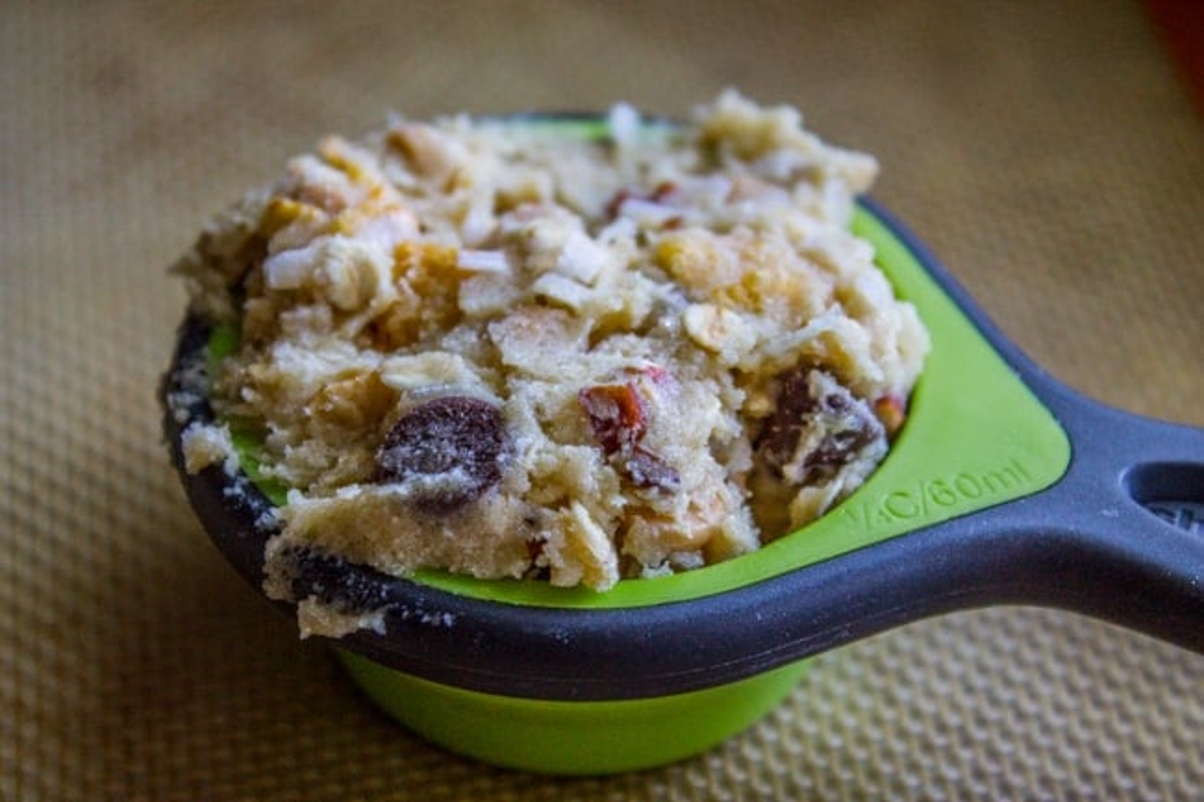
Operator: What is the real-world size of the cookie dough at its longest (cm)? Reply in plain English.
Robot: I'd put the cookie dough at 5.9 cm.
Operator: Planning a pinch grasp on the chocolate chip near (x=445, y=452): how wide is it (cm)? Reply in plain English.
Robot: 1.1 cm
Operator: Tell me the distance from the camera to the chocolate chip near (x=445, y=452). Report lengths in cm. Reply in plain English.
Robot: The chocolate chip near (x=445, y=452) sits about 16.2 cm away.
